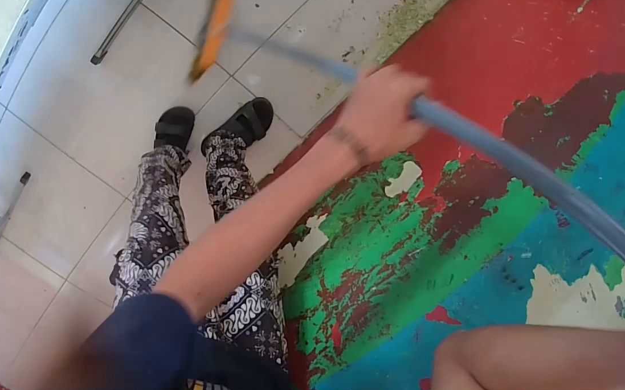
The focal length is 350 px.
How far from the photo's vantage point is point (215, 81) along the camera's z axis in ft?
3.396

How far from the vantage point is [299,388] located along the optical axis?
585 mm

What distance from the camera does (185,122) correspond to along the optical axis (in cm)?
105.5

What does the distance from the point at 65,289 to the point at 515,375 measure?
5.950ft

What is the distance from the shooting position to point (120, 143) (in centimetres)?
106.8

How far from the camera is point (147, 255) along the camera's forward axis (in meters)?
0.573

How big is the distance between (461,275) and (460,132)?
0.298 metres

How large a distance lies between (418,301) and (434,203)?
19.7 centimetres

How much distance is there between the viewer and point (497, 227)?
1.690 ft

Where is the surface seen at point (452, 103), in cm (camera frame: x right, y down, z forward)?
(33.8, -21.3, 76.2)

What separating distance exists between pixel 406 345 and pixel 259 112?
85.0cm

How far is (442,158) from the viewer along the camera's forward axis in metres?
0.694

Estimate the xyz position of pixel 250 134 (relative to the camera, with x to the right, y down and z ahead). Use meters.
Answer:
(-0.199, -0.199, 1.119)

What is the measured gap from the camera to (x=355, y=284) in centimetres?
65.9

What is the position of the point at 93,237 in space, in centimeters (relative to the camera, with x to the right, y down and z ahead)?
(-91.2, 18.1, 125.2)

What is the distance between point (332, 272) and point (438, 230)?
246 mm

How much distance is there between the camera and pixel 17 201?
3.436 feet
